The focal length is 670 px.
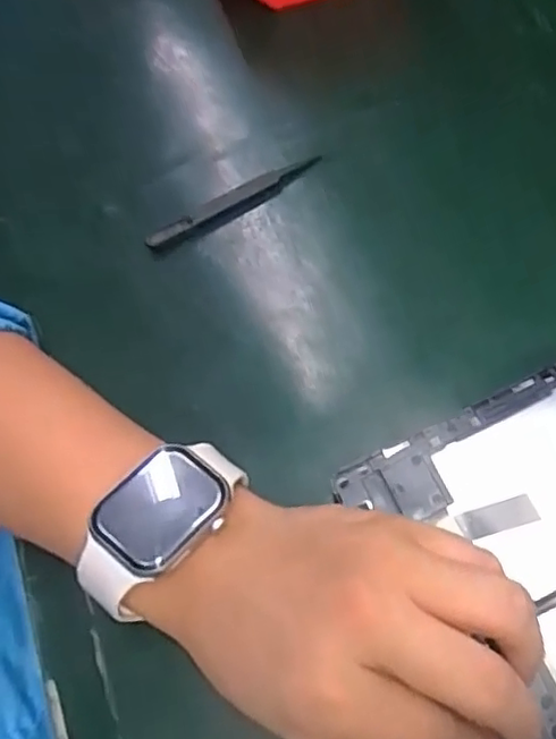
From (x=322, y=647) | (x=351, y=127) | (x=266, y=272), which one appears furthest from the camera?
(x=351, y=127)

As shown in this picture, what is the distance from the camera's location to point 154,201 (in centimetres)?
39.3

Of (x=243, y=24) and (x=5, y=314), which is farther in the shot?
(x=243, y=24)

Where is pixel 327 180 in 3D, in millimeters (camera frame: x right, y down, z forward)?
(32, -112, 395)

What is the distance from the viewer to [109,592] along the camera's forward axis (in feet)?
0.880

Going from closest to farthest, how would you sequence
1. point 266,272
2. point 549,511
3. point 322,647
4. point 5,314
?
point 322,647 < point 549,511 < point 5,314 < point 266,272

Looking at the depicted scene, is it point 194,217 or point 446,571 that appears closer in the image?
point 446,571

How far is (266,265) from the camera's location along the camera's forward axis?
0.368 meters

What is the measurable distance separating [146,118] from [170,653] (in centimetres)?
32.2

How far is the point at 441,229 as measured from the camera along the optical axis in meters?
0.400

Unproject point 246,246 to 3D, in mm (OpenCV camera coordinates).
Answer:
(-14, -68, 377)

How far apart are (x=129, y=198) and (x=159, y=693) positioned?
0.254 m

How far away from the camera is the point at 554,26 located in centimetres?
40.5

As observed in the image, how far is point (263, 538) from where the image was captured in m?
0.266

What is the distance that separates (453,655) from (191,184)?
0.291 metres

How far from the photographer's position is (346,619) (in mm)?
216

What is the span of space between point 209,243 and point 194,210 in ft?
0.064

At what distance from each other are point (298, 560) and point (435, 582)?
4.9 centimetres

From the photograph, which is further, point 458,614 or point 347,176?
point 347,176

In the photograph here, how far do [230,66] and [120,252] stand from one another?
0.493ft

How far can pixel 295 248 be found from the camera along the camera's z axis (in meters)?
0.372

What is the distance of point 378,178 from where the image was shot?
40.2 centimetres

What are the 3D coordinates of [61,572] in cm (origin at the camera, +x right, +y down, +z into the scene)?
(-9.2, 9.1, 32.8)
